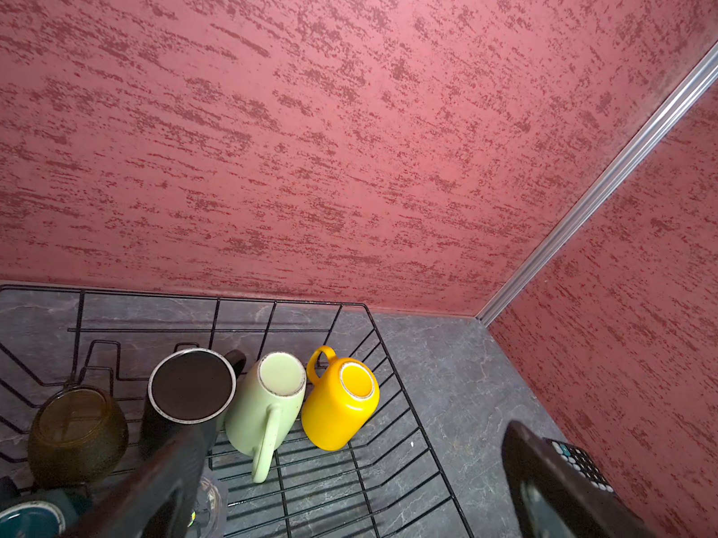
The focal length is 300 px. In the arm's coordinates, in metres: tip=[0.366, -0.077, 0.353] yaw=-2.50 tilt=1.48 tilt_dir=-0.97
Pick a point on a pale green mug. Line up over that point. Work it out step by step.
Pale green mug: pixel (264, 408)
Where the gripper would land: below the picture
Gap right in the picture ≈ -0.002 m
Gap up in the picture ≈ 0.144 m
Picture right, in the arm's axes = (cos(yaw), sin(yaw)) = (cos(-2.50), sin(-2.50)) = (-0.801, -0.598)
Picture up, in the arm's axes = (-sin(yaw), cos(yaw)) = (0.598, -0.801)
Move = gap right * picture right + gap up * picture up = -0.002 * (-0.801, -0.598) + 0.144 * (0.598, -0.801) = (0.088, -0.114) m
Goal = tip + move = (0.366, -0.077) + (0.088, -0.114) = (0.454, -0.191) m
Length of the move = sqrt(0.088^2 + (-0.114)^2) = 0.144 m
Lined up already (within 0.02 m)? 0.144 >= 0.02, so no
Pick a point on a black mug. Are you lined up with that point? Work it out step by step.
Black mug: pixel (192, 379)
Where the gripper would land: below the picture
Gap right in the picture ≈ -0.080 m
Gap up in the picture ≈ 0.146 m
Picture right, in the arm's axes = (cos(yaw), sin(yaw)) = (cos(-2.50), sin(-2.50)) = (-0.801, -0.598)
Picture up, in the arm's axes = (-sin(yaw), cos(yaw)) = (0.598, -0.801)
Move = gap right * picture right + gap up * picture up = -0.080 * (-0.801, -0.598) + 0.146 * (0.598, -0.801) = (0.151, -0.069) m
Goal = tip + move = (0.366, -0.077) + (0.151, -0.069) = (0.517, -0.146) m
Length of the move = sqrt(0.151^2 + (-0.069)^2) = 0.166 m
Lined up (within 0.02 m)? 0.166 >= 0.02, so no
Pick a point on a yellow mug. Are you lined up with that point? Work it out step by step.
Yellow mug: pixel (339, 408)
Where the gripper would land: below the picture
Gap right in the picture ≈ 0.087 m
Gap up in the picture ≈ 0.171 m
Picture right, in the arm's axes = (cos(yaw), sin(yaw)) = (cos(-2.50), sin(-2.50)) = (-0.801, -0.598)
Picture up, in the arm's axes = (-sin(yaw), cos(yaw)) = (0.598, -0.801)
Move = gap right * picture right + gap up * picture up = 0.087 * (-0.801, -0.598) + 0.171 * (0.598, -0.801) = (0.033, -0.189) m
Goal = tip + move = (0.366, -0.077) + (0.033, -0.189) = (0.399, -0.266) m
Length of the move = sqrt(0.033^2 + (-0.189)^2) = 0.192 m
Lined up (within 0.02 m)? 0.192 >= 0.02, so no
